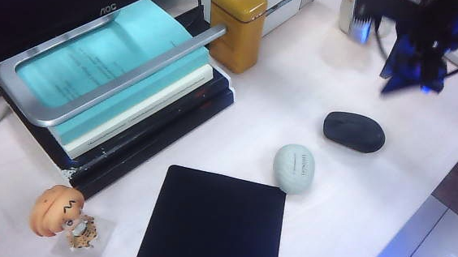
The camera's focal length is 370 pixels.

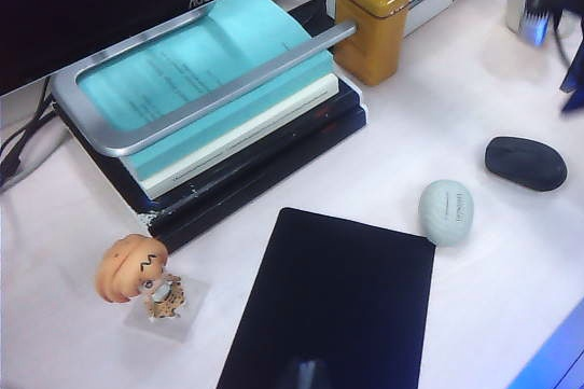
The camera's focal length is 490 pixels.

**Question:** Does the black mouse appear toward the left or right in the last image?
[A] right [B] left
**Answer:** A

